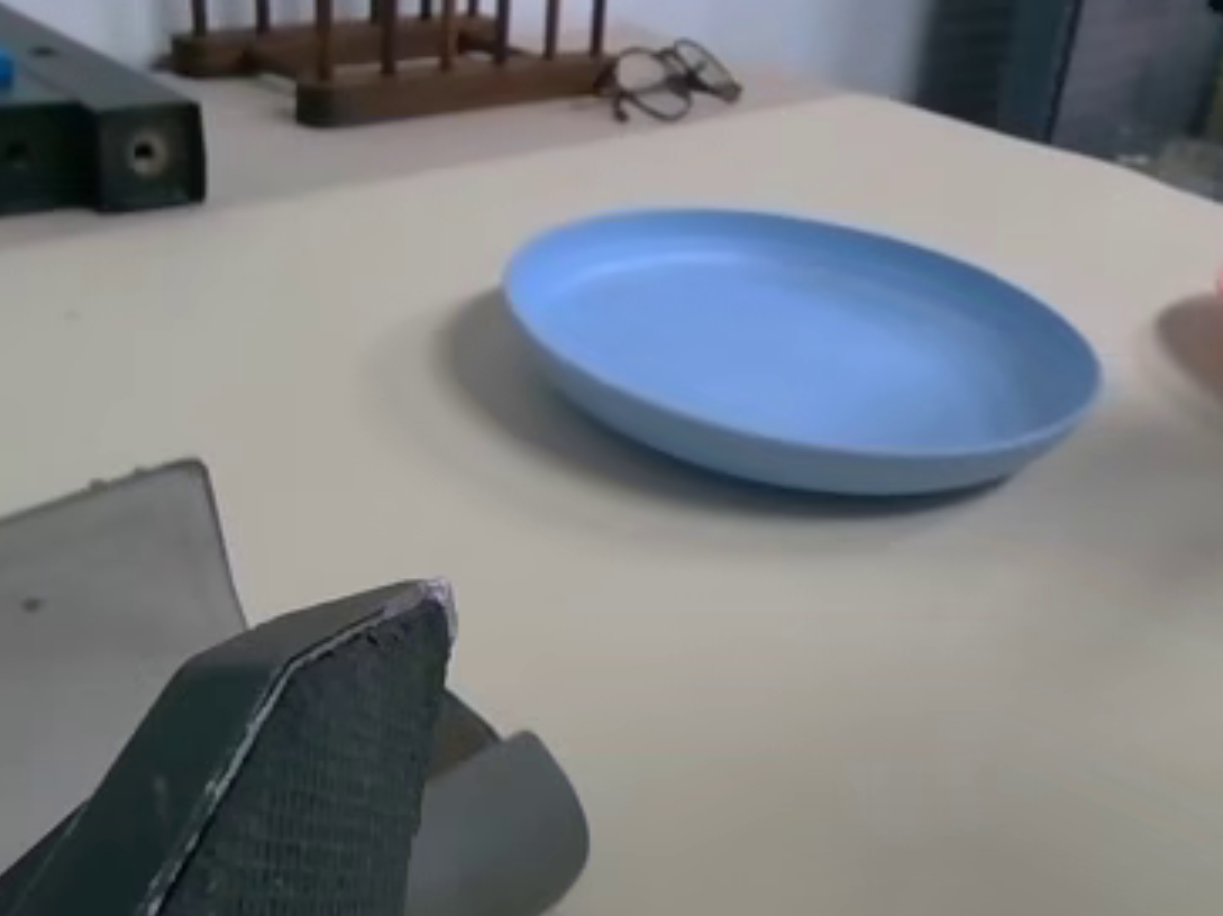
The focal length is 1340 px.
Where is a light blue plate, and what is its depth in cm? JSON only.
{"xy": [800, 355], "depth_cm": 42.8}
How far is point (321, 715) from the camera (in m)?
0.079
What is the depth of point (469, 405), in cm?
37.6
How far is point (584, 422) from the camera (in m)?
0.378
